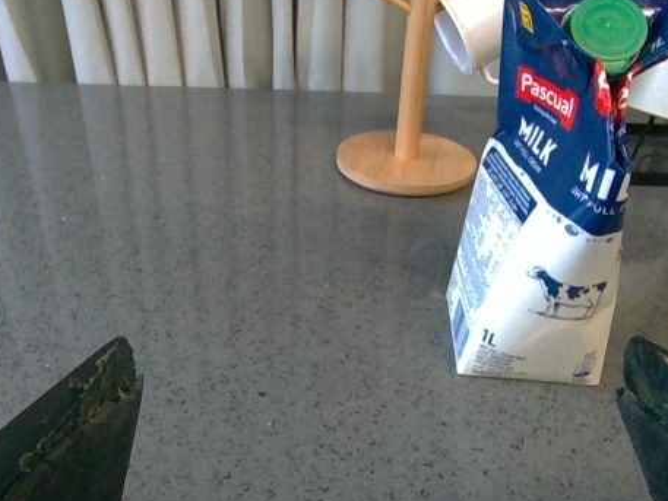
How wide should I open the fingers to get around the green cap? Give it in centimeters. Roughly is fine.
Around 3cm, I'd say.
Camera-wise, the green cap or the wooden mug tree near (402,162), which is closer?
That's the green cap.
What's the distance between the wooden mug tree near (402,162) and the green cap near (607,25)? Give it in centimeters. Roughly is fine.
Around 29cm.
